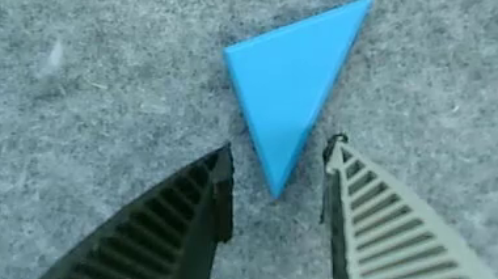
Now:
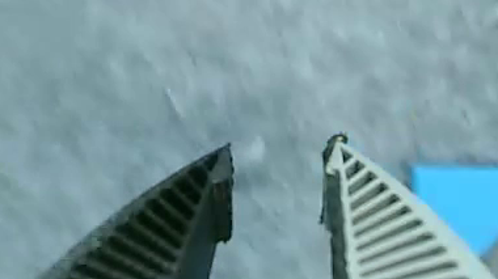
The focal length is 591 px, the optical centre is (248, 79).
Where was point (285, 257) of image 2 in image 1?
[114, 163]
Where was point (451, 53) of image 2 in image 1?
out of view
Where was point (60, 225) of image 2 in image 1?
out of view
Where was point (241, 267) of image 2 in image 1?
[71, 184]
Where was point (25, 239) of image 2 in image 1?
out of view
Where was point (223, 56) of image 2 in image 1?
out of view
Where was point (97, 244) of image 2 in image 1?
on the gripper
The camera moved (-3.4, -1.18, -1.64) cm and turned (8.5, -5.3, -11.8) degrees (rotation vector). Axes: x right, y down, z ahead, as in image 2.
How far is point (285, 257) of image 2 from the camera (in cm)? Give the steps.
In image 1: (114, 163)
Lens distortion: small
Without the rotation = (114, 163) rotated by (-8.5, 5.3, 11.8) degrees = (144, 228)
Parallax in x = 144 - 285 = -141 px
Pixels from centre = 144 - 248 = -104 px
Depth = (focal length * move right - pixels from centre * move ahead) / parallax = (591 * (-3.4) - (-104) * (-1.64)) / (-141) = (-2009.4 - 170.56) / (-141) = -2179.96 / (-141) = 15.5 cm
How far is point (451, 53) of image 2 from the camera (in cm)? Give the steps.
In image 1: out of view, so can't triangulate
Depth by eye ≈ 16.0 cm
